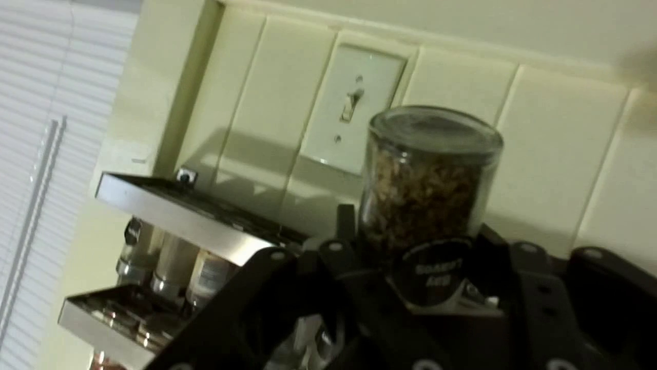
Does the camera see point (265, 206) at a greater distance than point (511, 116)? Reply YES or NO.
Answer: YES.
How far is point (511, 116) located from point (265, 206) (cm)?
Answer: About 23.8 centimetres.
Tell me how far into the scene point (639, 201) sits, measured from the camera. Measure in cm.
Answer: About 27.6 centimetres.
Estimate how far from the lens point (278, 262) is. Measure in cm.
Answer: About 11.3 centimetres.
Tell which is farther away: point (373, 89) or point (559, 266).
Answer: Point (373, 89).
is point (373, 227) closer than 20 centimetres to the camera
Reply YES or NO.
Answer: YES.
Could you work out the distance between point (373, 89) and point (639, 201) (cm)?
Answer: About 22.3 centimetres.
